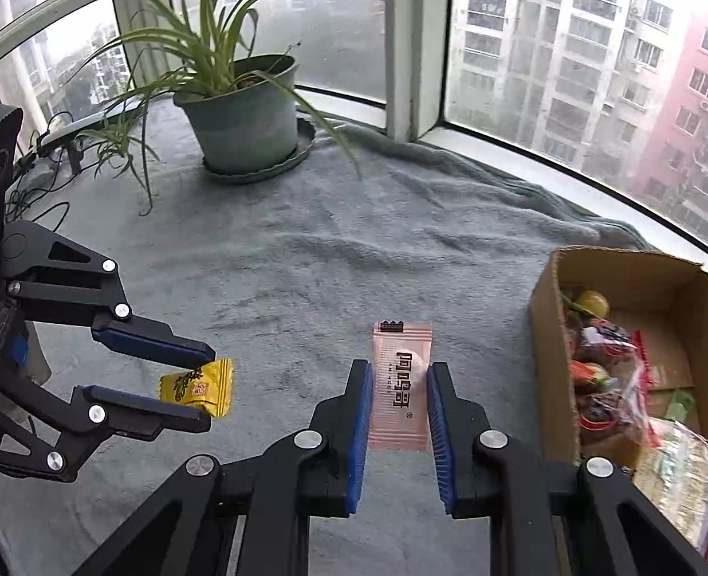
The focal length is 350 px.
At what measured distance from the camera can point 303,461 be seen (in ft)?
0.236

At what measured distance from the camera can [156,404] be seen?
0.419 ft

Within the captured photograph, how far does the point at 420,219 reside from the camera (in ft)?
1.051

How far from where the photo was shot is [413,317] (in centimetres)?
25.7

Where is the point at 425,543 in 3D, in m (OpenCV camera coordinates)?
(0.037, 0.149, 0.163)

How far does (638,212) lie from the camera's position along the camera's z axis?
279 mm

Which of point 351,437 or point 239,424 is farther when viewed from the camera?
point 239,424

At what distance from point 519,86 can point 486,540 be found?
1.314 ft

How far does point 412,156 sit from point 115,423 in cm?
37.2

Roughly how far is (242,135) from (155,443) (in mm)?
301

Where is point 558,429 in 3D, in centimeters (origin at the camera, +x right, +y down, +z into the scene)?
(11.0, 8.0, 16.0)

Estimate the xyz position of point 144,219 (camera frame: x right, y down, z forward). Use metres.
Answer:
(-0.258, -0.081, 0.370)

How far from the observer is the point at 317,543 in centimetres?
16.8

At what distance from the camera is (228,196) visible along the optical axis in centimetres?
37.2

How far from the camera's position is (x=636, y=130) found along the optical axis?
236 millimetres

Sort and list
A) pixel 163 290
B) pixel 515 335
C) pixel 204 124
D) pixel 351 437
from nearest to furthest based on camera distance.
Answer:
pixel 351 437 < pixel 515 335 < pixel 163 290 < pixel 204 124

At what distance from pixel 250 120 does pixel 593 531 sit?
1.282 ft

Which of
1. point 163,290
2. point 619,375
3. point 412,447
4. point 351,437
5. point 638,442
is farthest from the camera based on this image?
point 163,290

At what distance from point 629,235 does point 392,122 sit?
285 mm

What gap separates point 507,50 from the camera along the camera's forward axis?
27.6 cm

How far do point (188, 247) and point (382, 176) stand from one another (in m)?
0.217

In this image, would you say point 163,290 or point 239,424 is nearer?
point 239,424

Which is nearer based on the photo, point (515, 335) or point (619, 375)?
point (619, 375)
